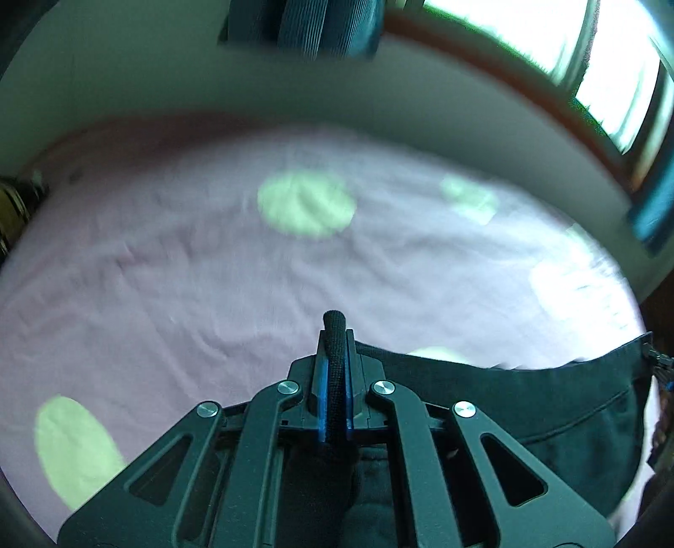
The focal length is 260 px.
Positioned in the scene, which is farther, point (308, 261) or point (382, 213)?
point (382, 213)

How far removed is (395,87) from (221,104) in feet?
1.190

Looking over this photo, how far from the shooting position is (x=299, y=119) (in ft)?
1.359

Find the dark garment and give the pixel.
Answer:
(548, 405)

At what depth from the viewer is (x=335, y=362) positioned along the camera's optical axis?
0.316 ft

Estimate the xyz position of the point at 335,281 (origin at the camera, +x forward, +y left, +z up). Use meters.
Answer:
(0.223, 0.000, -0.007)

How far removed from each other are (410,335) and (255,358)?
12.3 centimetres

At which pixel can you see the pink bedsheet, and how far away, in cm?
[169,261], 19.6 cm

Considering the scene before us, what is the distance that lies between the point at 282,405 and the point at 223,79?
58.7cm

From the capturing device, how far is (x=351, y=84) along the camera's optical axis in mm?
416

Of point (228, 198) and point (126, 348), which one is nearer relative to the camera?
point (126, 348)

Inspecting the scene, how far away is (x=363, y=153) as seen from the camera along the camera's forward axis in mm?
367

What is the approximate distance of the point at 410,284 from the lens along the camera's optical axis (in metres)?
0.237

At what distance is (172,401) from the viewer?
0.134 m

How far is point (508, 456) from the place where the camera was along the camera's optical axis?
45 mm

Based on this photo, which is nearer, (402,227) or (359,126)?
(402,227)

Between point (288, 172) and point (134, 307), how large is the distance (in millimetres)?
228

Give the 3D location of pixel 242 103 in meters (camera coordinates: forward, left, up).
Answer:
(0.435, 0.196, 0.354)

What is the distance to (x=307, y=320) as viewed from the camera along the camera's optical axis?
0.643ft
